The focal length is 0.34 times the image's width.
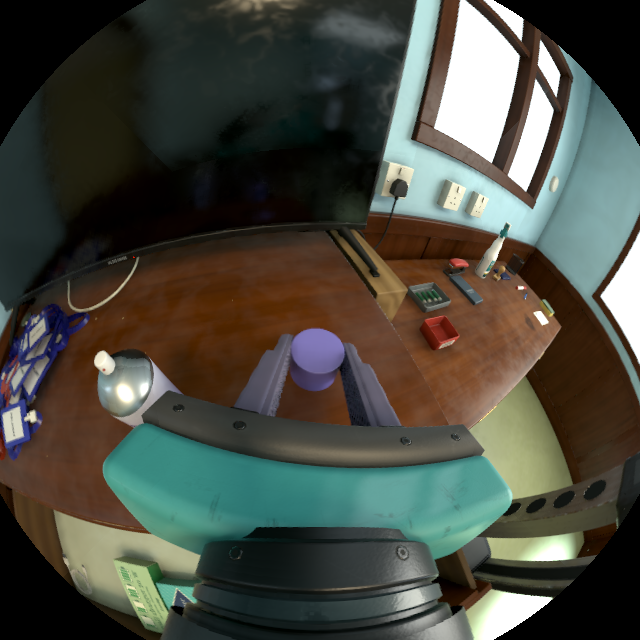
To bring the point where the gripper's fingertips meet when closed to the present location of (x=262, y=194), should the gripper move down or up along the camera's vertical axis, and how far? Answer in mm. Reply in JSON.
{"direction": "up", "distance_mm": 217}

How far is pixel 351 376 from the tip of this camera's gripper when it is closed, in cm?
6.8

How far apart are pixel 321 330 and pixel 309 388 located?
54mm

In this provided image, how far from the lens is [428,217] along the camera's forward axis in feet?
2.081

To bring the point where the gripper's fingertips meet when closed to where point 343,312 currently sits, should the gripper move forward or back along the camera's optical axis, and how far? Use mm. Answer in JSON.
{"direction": "forward", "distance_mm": 122}

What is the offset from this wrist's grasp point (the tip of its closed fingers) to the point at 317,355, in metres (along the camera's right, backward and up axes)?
(0.001, 0.027, 0.000)

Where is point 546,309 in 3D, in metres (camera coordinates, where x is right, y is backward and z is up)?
(1.175, -0.700, 0.054)

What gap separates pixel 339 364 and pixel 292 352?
40mm

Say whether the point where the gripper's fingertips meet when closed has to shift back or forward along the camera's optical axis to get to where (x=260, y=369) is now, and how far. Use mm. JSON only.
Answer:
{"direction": "back", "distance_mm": 80}

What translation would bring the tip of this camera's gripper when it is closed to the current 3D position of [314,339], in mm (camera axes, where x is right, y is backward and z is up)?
(-1, 17, 12)

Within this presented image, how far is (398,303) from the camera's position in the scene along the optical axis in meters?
0.415

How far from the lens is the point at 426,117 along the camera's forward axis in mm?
342

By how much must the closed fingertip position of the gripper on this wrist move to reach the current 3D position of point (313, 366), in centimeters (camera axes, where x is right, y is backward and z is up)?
(-0.2, 3.5, -0.8)

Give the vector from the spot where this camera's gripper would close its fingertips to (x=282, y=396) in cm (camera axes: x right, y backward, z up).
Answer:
(-3.8, -2.5, -5.6)

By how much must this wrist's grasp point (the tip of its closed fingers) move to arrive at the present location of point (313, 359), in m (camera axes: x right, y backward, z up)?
(-0.002, 0.030, -0.003)

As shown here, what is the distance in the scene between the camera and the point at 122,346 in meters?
0.228

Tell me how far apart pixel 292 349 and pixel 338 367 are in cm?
4.1

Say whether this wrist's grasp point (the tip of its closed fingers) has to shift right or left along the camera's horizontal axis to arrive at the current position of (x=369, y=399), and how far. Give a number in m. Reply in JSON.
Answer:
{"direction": "right", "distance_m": 0.030}

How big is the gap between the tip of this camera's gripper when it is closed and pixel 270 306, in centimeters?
13.9

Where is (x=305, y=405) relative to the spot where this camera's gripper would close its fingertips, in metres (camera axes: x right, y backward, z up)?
(-0.013, -0.022, -0.065)
